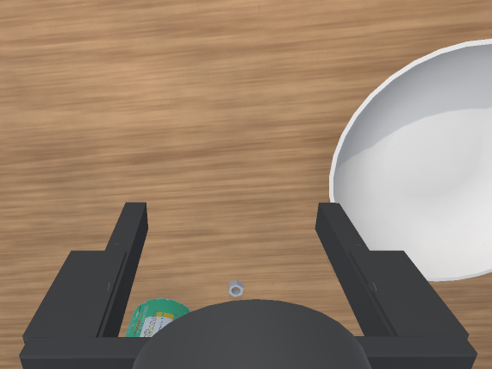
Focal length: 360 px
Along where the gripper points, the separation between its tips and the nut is 0.12m.
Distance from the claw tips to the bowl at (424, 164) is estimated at 0.20m.
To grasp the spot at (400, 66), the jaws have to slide right.
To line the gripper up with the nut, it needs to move 0.01m right.
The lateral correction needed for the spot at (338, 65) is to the right.
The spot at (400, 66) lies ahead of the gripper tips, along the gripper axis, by 0.12m.
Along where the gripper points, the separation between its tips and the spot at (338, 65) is 0.12m.
